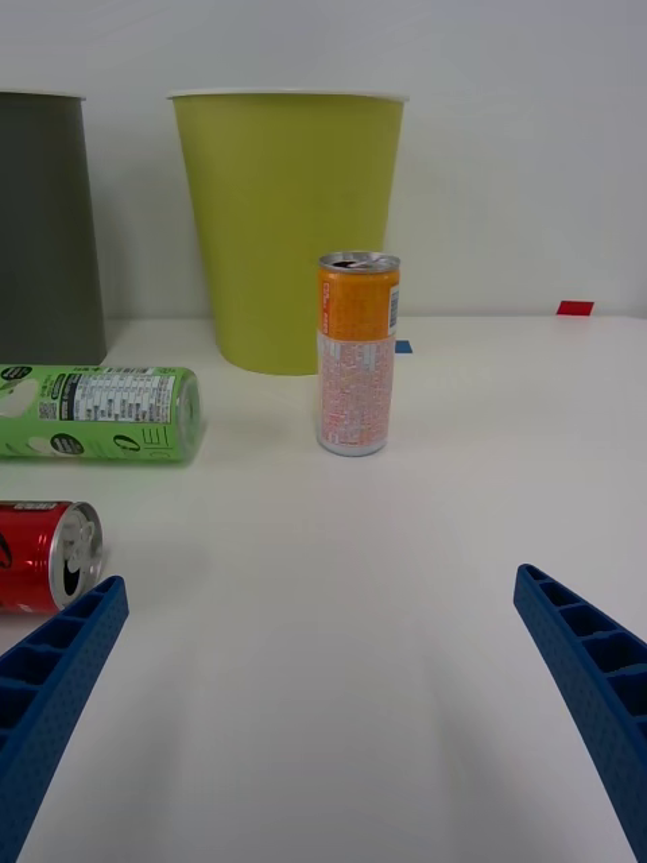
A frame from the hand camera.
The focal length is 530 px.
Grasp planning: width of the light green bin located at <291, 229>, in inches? approximately 6.6in
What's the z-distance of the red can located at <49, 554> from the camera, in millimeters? approximately 229mm
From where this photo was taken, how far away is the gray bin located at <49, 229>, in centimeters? approximately 42.9cm
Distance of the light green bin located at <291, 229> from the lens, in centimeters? approximately 42.5cm
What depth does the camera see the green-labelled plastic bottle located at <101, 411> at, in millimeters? approximately 336mm
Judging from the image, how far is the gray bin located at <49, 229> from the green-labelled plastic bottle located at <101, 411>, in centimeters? approximately 19.7cm
